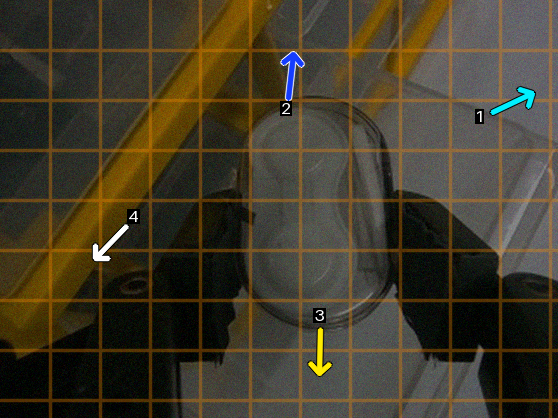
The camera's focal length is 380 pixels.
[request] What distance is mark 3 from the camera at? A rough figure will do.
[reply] approx. 276 mm
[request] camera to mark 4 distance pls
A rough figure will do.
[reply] approx. 110 mm
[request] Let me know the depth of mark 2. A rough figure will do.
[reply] approx. 139 mm
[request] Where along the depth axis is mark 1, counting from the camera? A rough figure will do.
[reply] approx. 310 mm
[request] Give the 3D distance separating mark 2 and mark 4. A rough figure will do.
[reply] approx. 97 mm
